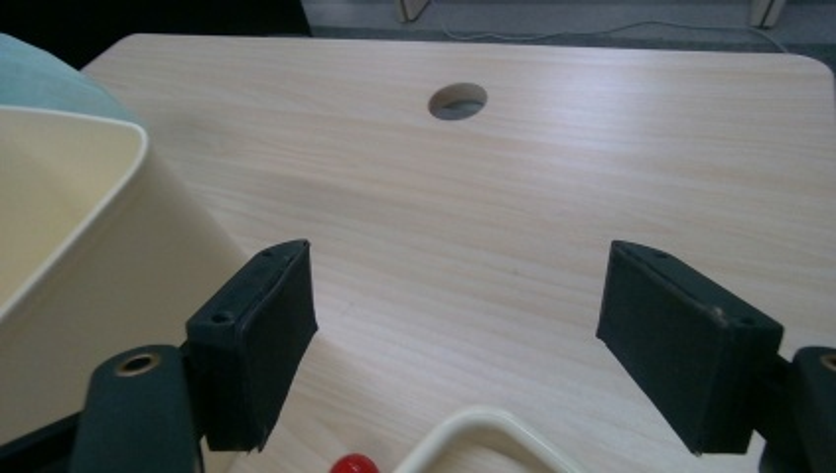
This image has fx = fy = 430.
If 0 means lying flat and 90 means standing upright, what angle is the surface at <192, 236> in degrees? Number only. 88
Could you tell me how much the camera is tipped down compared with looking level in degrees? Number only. 52
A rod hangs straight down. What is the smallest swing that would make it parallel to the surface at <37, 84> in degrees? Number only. 39
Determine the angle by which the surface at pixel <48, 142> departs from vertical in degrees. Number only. 6
